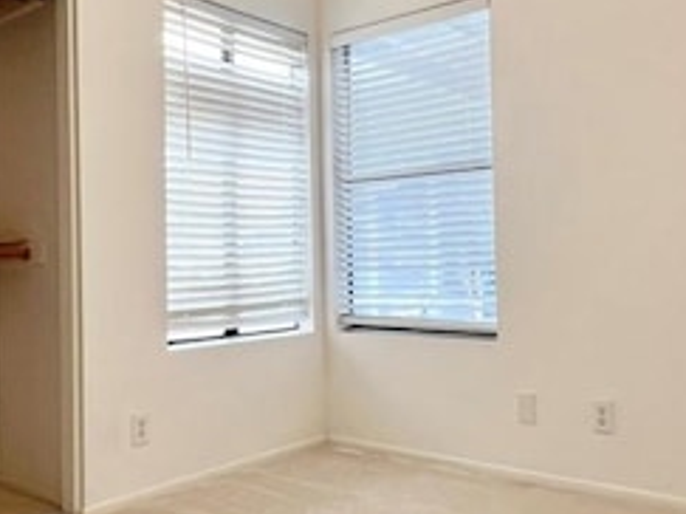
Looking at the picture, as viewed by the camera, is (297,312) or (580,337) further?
(297,312)

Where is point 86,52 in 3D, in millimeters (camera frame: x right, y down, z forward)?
(-997, -794, 2850)

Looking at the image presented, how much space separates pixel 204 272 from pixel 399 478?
1.25m

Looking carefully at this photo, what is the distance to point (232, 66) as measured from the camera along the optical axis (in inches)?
137

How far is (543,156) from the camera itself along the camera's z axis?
3140 mm

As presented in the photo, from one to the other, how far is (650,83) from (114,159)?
83.6 inches

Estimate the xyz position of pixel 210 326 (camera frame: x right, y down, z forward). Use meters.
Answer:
(-0.60, 0.31, 3.35)

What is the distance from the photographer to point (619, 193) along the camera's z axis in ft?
9.69

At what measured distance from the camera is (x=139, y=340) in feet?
9.94

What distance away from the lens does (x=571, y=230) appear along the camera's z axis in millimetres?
3070

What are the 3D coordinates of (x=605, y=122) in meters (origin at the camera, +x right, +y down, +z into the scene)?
(1.05, -0.54, 2.98)

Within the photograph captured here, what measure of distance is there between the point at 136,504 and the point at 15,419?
71 cm

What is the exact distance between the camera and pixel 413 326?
3.60m

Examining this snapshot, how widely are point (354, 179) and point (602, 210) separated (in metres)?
1.30

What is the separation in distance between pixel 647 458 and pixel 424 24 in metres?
2.14

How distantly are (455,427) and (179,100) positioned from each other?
193 cm

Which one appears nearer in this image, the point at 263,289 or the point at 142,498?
the point at 142,498

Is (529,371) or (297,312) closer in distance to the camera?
(529,371)

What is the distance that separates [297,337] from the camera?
3.74m

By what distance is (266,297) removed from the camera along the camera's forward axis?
11.8 ft

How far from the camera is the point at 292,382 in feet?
12.1
